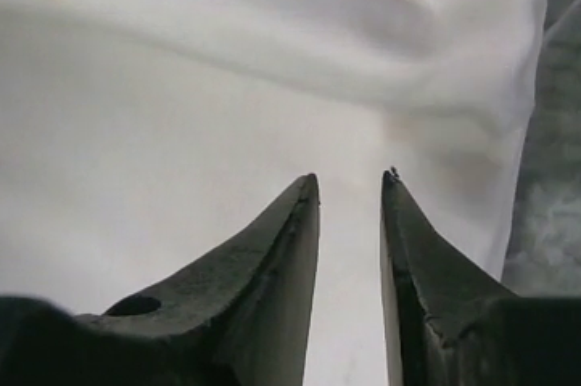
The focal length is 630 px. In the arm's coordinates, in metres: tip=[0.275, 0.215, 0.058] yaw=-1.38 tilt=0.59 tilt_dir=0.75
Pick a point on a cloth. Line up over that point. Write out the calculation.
Cloth: pixel (187, 5)
Where the gripper would land: (394, 135)
Error right in the image ≈ -0.040 m
Error up in the image ≈ 0.042 m
Image right, in the arm's axes = (cos(yaw), sin(yaw)) = (cos(-1.38), sin(-1.38)) = (0.190, -0.982)
Image up, in the arm's axes = (-sin(yaw), cos(yaw)) = (0.982, 0.190)
Move = error right · image right + error up · image up = -0.040 · (0.190, -0.982) + 0.042 · (0.982, 0.190) = (0.034, 0.047) m
Target = tip + move = (0.275, 0.215) + (0.034, 0.047) = (0.309, 0.262) m
Distance to move = √(0.034² + 0.047²) = 0.058 m
Already lined up (within 0.02 m)? 0.058 ≥ 0.02, so no
